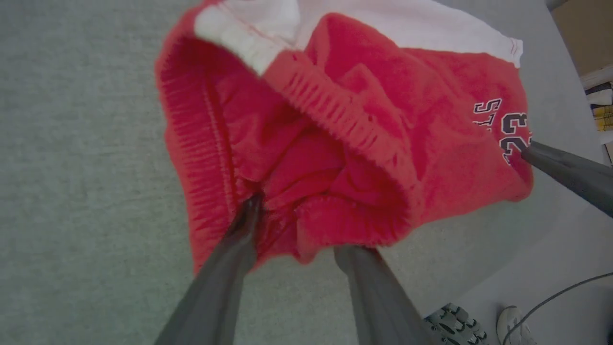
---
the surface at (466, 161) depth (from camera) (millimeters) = 165
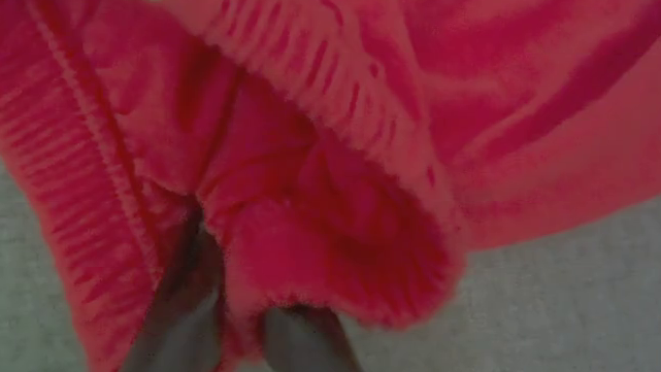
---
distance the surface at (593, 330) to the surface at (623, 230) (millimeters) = 30
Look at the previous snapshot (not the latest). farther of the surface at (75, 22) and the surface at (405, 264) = surface at (405, 264)
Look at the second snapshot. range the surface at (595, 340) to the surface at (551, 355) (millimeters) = 15
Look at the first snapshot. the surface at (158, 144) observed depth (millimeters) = 106
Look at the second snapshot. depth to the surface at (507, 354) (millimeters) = 134
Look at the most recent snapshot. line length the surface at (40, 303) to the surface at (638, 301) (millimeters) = 153
